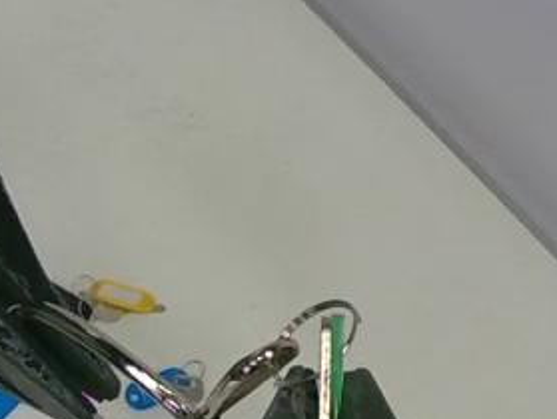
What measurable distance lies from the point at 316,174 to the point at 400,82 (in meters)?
0.196

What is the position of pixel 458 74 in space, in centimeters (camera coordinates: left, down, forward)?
(-18.7, -13.8, 80.8)

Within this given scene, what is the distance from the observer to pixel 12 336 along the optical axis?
18.7 cm

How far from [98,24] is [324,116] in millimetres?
235

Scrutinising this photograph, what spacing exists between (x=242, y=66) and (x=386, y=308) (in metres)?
0.301

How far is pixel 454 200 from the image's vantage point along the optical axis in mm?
763

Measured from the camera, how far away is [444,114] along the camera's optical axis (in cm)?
83.8

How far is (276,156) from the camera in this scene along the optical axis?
2.413ft

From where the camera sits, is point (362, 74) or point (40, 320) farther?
point (362, 74)

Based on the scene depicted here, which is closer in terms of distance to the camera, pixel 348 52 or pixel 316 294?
pixel 316 294

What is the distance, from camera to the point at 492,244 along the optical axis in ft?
2.421

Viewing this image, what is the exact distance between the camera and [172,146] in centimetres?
70.9

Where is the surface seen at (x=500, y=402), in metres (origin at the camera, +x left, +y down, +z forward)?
(-0.184, 0.159, 0.619)

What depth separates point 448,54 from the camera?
809mm

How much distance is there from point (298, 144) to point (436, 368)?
25.6 centimetres

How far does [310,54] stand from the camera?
852 millimetres

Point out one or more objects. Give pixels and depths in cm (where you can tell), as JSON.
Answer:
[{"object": "keyring", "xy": [154, 386]}, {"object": "green-capped key", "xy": [338, 358]}, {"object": "yellow-capped key", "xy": [118, 290], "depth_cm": 59.5}]

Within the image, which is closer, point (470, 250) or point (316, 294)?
point (316, 294)
